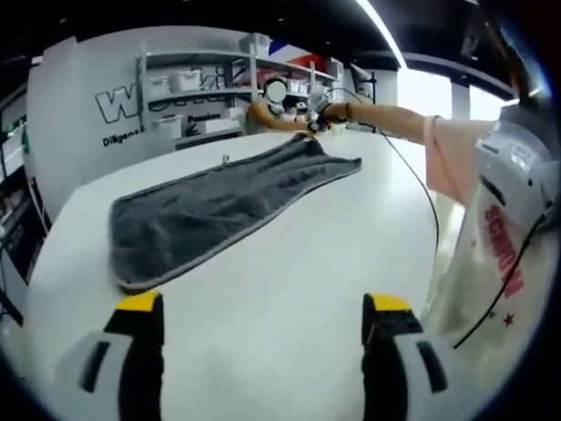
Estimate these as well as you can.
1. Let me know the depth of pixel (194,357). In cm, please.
around 12.0 centimetres
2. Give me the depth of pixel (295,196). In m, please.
around 0.386 metres
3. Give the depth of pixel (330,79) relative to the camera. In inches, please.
around 160.2 inches
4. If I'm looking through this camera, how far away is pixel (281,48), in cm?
around 308.7 centimetres
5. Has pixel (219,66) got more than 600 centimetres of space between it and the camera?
no
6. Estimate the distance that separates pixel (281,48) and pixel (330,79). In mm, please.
around 1605 millimetres
